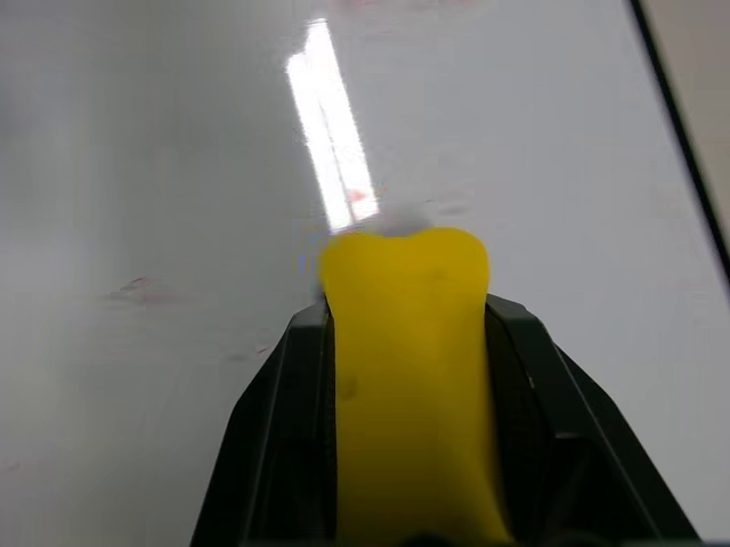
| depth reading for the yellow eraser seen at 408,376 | 7.8 centimeters |
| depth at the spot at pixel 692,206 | 12.5 centimeters |
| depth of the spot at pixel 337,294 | 8.6 centimeters |
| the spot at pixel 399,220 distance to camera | 11.6 centimeters |
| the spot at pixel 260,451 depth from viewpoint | 6.0 centimeters |
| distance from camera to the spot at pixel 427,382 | 7.7 centimeters |
